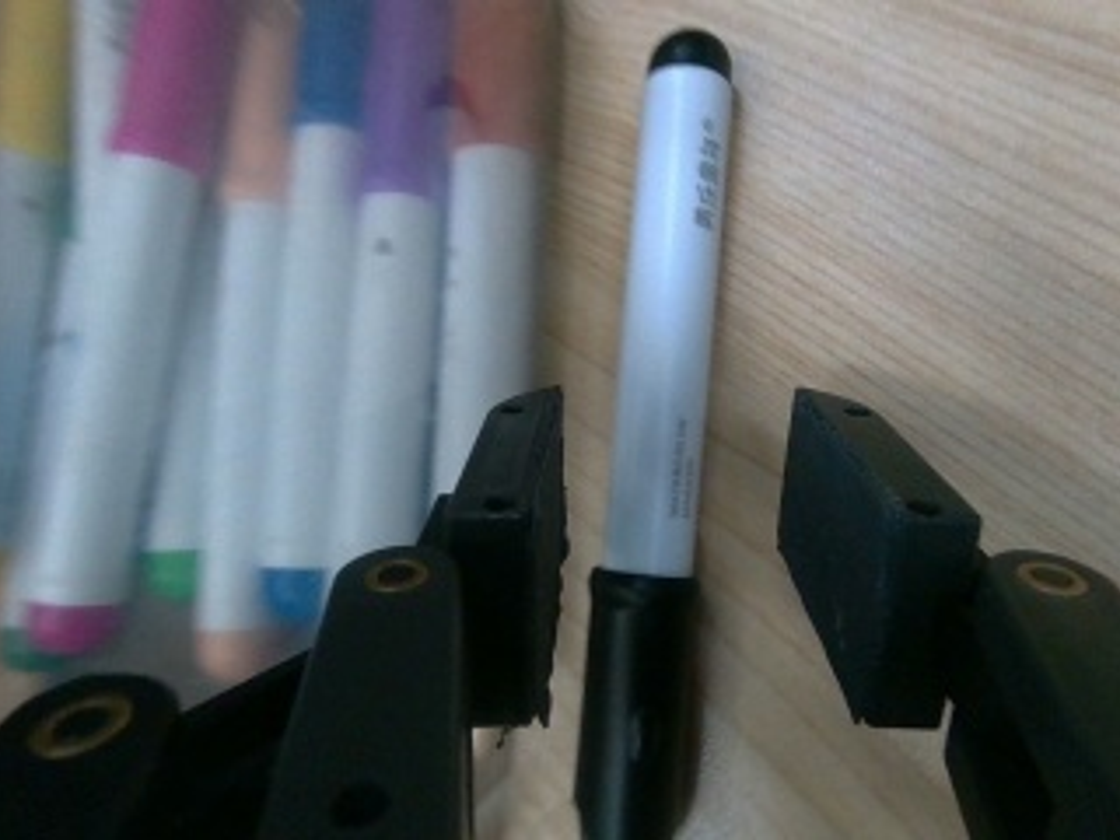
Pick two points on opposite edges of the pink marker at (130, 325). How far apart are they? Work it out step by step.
Real size ≈ 1.7 cm
Edges: (82, 316), (171, 333)
Size in pixels = sqrt((171 - 82)^2 + (333 - 316)^2) = 91 px
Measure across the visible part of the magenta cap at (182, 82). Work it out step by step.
Real size ≈ 1.8 cm
Edges: (126, 71), (226, 91)
Size in pixels = sqrt((226 - 126)^2 + (91 - 71)^2) = 102 px
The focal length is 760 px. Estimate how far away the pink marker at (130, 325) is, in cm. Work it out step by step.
Depth = focal length * real size / size in pixels = 760 * 1.7 / 91 = 14.2 cm
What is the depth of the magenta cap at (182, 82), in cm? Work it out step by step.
Depth = focal length * real size / size in pixels = 760 * 1.8 / 102 = 13.4 cm
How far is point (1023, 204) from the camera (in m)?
0.116
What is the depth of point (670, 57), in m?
0.123
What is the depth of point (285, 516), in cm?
13.3
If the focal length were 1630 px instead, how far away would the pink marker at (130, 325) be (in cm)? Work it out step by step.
Depth = focal length * real size / size in pixels = 1630 * 1.7 / 91 = 30.5 cm
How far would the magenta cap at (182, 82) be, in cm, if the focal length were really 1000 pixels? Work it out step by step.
Depth = focal length * real size / size in pixels = 1000 * 1.8 / 102 = 17.6 cm
